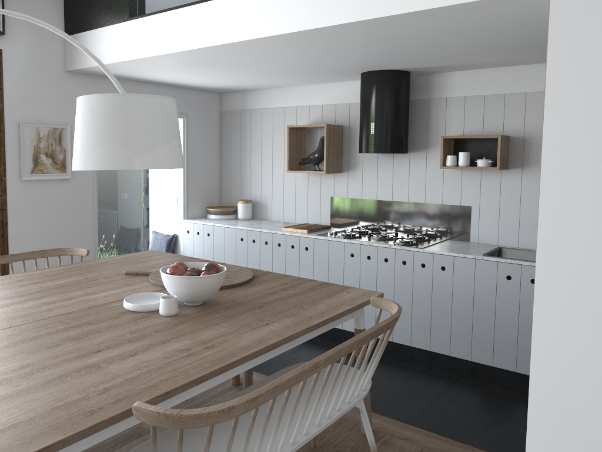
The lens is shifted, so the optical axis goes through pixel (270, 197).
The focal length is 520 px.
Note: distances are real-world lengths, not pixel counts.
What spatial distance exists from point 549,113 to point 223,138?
5.42 meters

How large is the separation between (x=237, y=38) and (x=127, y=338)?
197cm

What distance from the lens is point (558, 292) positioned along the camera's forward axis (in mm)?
606

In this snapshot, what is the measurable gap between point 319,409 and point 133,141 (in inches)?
50.1

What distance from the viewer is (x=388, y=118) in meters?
4.25

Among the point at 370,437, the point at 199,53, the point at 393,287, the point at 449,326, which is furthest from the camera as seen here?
the point at 393,287

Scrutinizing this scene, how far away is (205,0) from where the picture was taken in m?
3.36

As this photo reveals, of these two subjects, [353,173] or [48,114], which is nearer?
[48,114]

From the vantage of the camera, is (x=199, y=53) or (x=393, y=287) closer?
(x=199, y=53)

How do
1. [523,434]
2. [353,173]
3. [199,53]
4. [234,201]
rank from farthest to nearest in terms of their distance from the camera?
1. [234,201]
2. [353,173]
3. [199,53]
4. [523,434]

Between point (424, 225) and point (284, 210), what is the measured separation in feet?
4.99

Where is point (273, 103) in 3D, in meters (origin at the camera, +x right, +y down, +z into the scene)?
(0.02, -0.99, 5.47)

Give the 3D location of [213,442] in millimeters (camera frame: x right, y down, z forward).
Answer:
(-199, 851, 1812)

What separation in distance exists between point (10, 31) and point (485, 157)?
3.87 metres

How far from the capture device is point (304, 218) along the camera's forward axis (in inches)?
208

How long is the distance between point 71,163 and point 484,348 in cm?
363

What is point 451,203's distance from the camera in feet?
14.3

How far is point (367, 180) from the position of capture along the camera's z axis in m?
4.82

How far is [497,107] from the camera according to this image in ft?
13.4

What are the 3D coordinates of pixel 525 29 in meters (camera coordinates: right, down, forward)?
(1.40, -0.92, 2.85)

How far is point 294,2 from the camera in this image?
2.93 metres

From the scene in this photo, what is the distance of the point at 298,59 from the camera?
150 inches

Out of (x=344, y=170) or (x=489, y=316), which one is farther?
(x=344, y=170)
